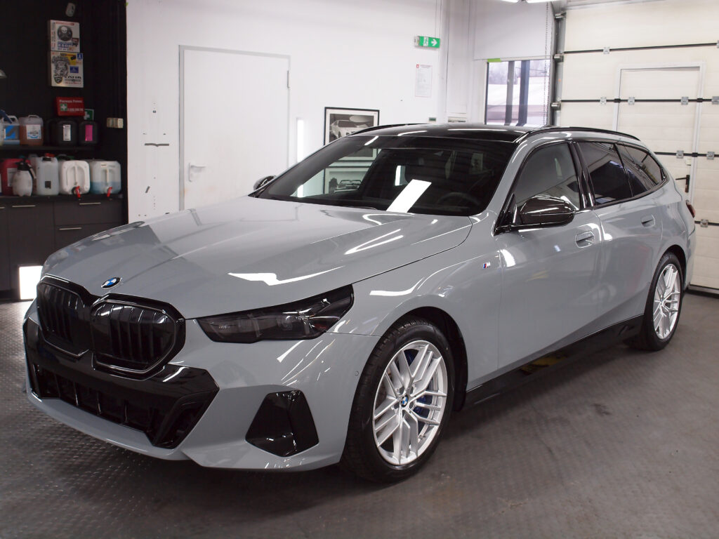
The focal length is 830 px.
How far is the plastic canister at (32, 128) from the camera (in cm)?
681.1
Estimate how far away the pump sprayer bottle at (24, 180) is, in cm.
675.8
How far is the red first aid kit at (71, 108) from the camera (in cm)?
709.8
